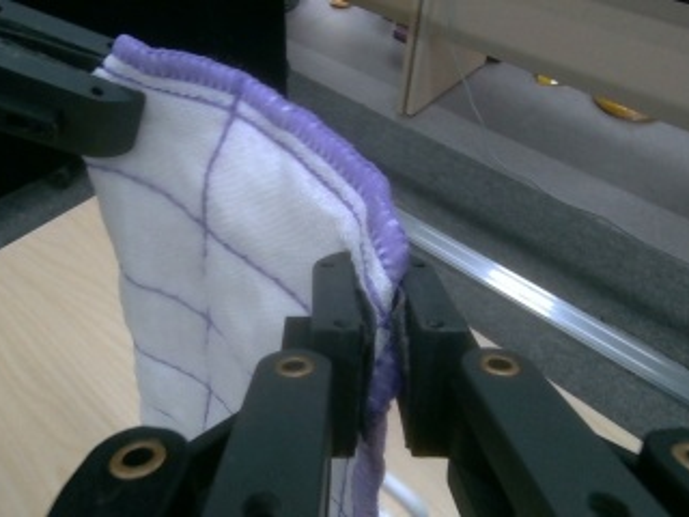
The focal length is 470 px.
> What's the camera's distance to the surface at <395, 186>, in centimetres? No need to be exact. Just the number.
152
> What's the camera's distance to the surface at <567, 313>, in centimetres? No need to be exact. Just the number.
123
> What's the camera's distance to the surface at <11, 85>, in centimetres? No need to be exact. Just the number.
10
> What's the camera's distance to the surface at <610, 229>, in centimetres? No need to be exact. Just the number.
144
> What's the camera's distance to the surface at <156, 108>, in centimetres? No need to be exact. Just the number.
12
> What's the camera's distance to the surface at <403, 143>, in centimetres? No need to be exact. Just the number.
166
